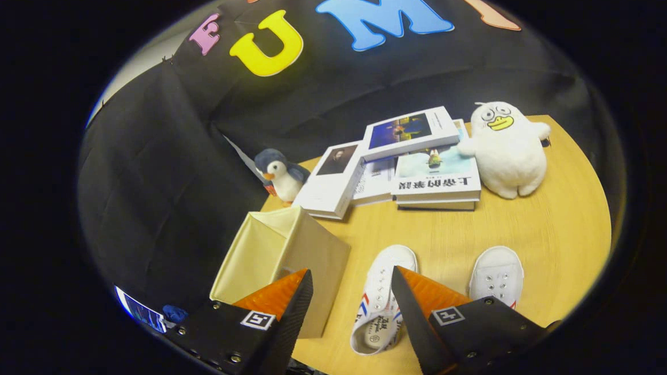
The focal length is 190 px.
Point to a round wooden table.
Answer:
[551,234]

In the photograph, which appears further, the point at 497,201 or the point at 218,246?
the point at 218,246

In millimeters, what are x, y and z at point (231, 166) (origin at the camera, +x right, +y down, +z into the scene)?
(-658, -159, 1078)

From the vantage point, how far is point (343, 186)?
0.463m

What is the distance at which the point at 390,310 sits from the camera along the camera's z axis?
0.655 ft

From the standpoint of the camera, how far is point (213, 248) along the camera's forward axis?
0.907m

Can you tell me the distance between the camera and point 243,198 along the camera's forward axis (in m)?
1.112

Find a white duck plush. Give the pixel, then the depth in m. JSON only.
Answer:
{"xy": [508, 148], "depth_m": 0.196}

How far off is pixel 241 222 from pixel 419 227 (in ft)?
3.512

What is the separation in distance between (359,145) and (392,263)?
0.420 metres

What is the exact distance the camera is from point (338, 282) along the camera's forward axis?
13.38 inches

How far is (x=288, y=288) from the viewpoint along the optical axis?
0.105 m

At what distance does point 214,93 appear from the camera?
758 mm

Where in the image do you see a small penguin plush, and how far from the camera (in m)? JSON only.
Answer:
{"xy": [281, 174], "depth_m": 0.562}

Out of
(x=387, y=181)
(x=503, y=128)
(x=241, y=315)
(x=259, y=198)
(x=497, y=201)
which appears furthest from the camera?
(x=259, y=198)

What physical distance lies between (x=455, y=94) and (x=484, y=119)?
12.55 inches

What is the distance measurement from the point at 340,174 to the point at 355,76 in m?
0.399

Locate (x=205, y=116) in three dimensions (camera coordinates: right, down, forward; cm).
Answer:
(-83.7, -52.9, 92.3)

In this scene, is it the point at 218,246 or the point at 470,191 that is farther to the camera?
the point at 218,246

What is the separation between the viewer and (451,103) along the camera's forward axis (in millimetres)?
474
